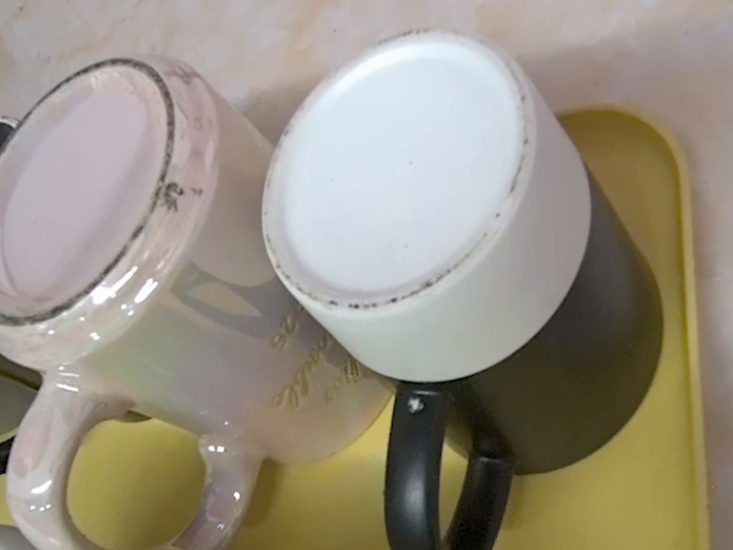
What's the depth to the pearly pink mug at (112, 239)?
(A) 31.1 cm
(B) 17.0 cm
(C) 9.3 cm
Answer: B
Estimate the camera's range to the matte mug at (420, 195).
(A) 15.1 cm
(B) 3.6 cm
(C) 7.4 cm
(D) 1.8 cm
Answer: A
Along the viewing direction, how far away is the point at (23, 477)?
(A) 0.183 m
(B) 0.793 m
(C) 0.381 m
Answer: A
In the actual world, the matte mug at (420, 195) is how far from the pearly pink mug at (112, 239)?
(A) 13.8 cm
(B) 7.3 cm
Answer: B
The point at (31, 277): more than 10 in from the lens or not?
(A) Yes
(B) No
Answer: B
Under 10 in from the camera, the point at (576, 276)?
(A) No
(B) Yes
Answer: B
